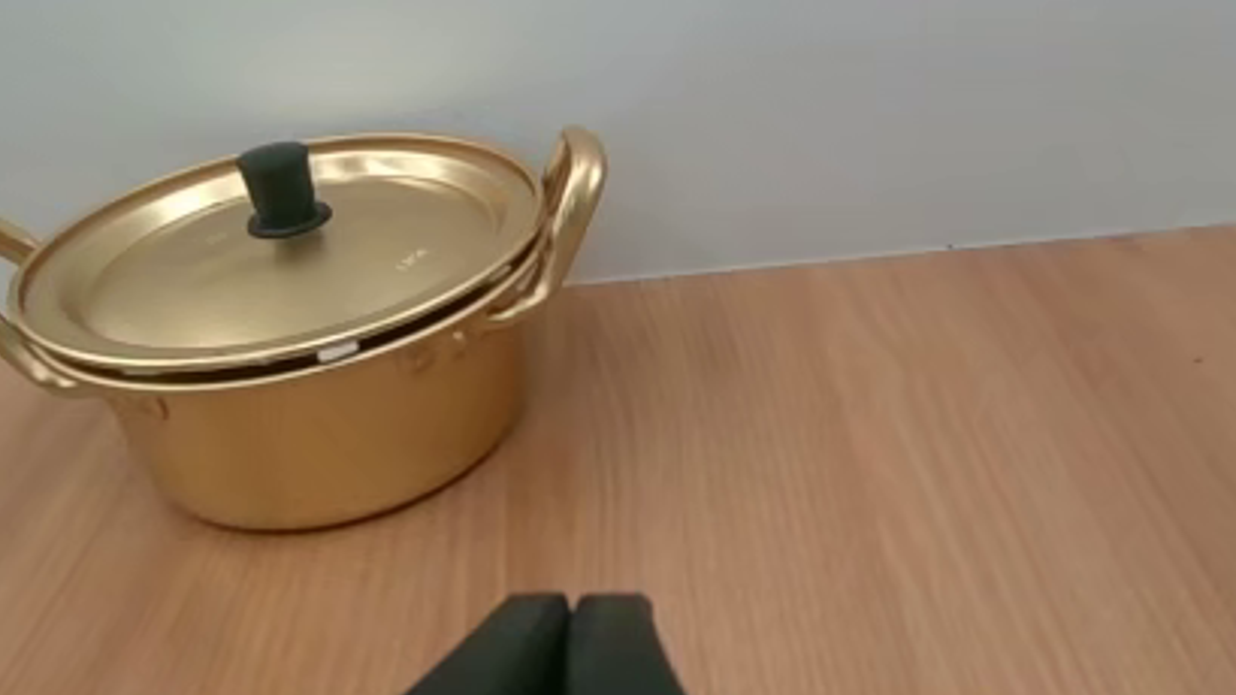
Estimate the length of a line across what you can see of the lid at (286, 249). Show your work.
Real span ≈ 16.6 cm
Edge pixels: (19, 321), (535, 183)
Span in the image = √((535 - 19)² + (321 - 183)²) = 534 px
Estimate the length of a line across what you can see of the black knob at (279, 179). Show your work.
Real span ≈ 3.0 cm
Edge pixels: (271, 147), (293, 235)
Span in the image = √((293 - 271)² + (235 - 147)²) = 91 px
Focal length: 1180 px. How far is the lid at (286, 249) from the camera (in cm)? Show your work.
Distance = focal length × real span / span in the image = 1180 × 16.6 / 534 = 36.7 cm
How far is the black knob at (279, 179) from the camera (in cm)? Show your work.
Distance = focal length × real span / span in the image = 1180 × 3.0 / 91 = 38.9 cm
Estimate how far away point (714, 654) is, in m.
0.311
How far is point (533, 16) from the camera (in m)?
0.451
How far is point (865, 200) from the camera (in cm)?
50.3
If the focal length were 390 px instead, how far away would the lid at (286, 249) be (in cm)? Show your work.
Distance = focal length × real span / span in the image = 390 × 16.6 / 534 = 12.1 cm
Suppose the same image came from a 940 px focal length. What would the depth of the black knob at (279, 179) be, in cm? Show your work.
Distance = focal length × real span / span in the image = 940 × 3.0 / 91 = 31.0 cm
